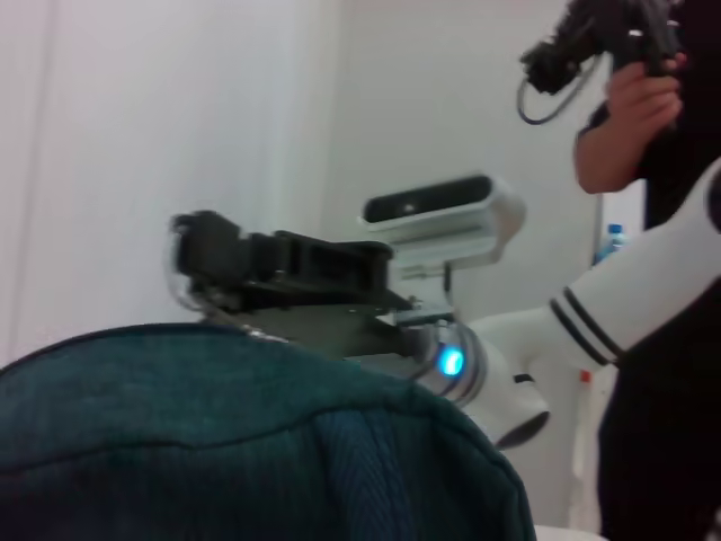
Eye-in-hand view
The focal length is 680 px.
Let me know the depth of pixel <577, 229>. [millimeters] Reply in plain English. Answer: From the lens, pixel <577, 229> is about 1530 millimeters away.
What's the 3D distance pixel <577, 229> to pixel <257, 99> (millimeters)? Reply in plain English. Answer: Straight-line distance, pixel <577, 229> to pixel <257, 99>: 792 millimeters.
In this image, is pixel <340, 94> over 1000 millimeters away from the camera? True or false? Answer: True
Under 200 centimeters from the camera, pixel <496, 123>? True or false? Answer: True
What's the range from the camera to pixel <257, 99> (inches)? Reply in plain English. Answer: The distance between the lens and pixel <257, 99> is 44.1 inches.
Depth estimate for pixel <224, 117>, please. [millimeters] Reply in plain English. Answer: The distance between the lens and pixel <224, 117> is 1004 millimeters.
